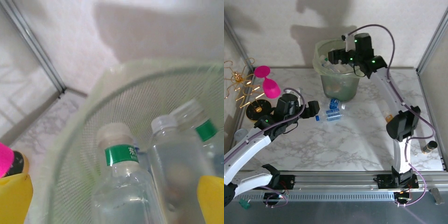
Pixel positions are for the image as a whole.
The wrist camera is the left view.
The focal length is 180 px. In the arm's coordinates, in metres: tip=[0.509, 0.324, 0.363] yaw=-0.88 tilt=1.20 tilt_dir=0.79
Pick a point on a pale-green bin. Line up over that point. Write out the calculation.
Pale-green bin: pixel (74, 126)
Where the gripper would land: (138, 220)
Offset right in the picture ≈ -0.056 m
Offset up in the picture ≈ 0.086 m
Picture right, in the arm's axes = (cos(yaw), sin(yaw)) = (cos(-0.88), sin(-0.88)) = (0.637, -0.771)
Picture up, in the arm's axes = (-sin(yaw), cos(yaw)) = (0.771, 0.637)
Move = offset right × picture right + offset up × picture up = -0.056 × (0.637, -0.771) + 0.086 × (0.771, 0.637) = (0.031, 0.098) m
Goal = tip + move = (0.509, 0.324) + (0.031, 0.098) = (0.540, 0.422) m
Length of the move = √(0.031² + 0.098²) = 0.103 m
Already lined up (within 0.02 m)? 0.103 ≥ 0.02, so no
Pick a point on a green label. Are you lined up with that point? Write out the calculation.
Green label: pixel (121, 154)
Where the gripper would land: (138, 220)
Offset right in the picture ≈ -0.010 m
Offset up in the picture ≈ 0.058 m
Picture right, in the arm's axes = (cos(yaw), sin(yaw)) = (cos(-0.88), sin(-0.88)) = (0.637, -0.771)
Picture up, in the arm's axes = (-sin(yaw), cos(yaw)) = (0.771, 0.637)
Move = offset right × picture right + offset up × picture up = -0.010 × (0.637, -0.771) + 0.058 × (0.771, 0.637) = (0.038, 0.045) m
Goal = tip + move = (0.509, 0.324) + (0.038, 0.045) = (0.547, 0.369) m
Length of the move = √(0.038² + 0.045²) = 0.059 m
Lined up (within 0.02 m)? 0.059 ≥ 0.02, so no
